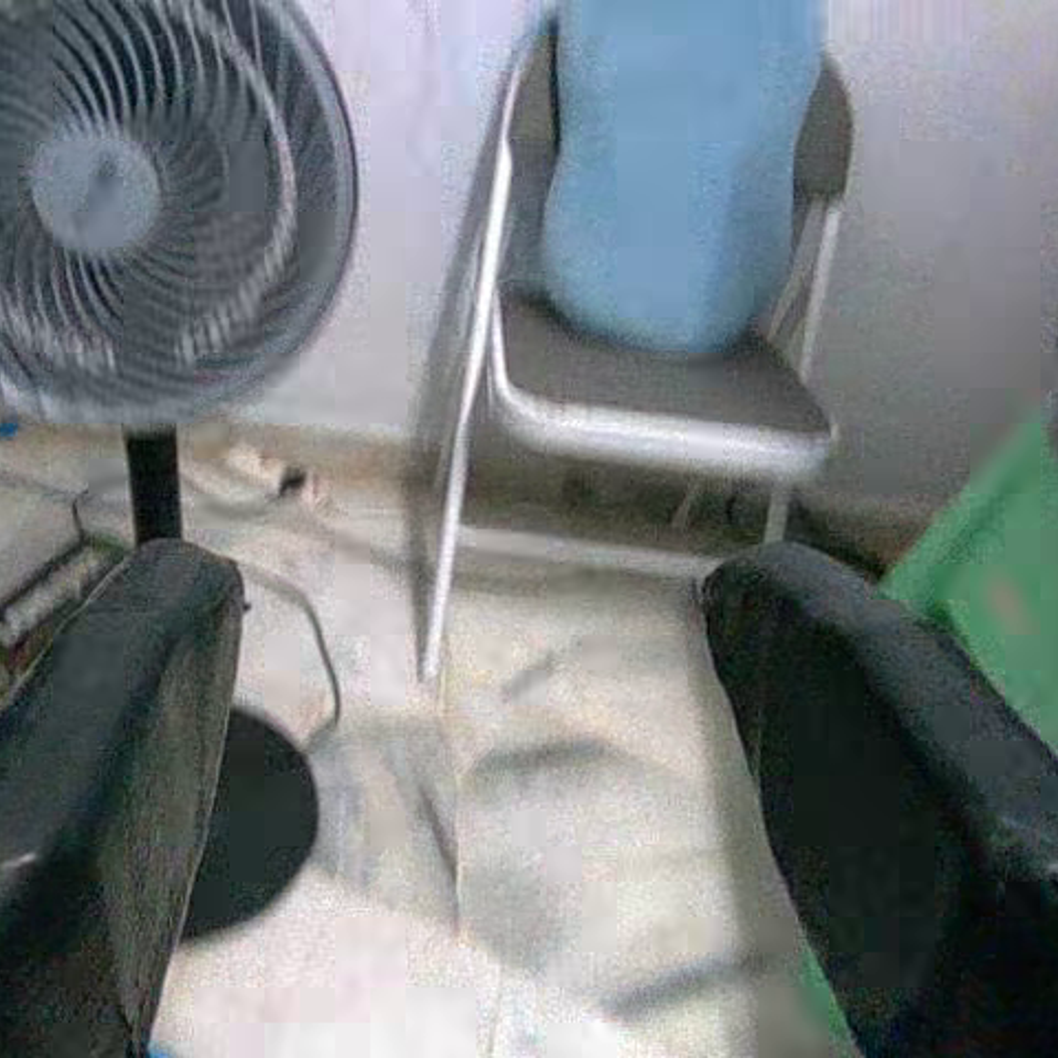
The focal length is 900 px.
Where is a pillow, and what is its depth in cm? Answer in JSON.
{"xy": [682, 93], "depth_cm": 95.8}
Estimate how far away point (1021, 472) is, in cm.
74.0
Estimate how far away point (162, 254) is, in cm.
46.6
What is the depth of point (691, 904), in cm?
89.8
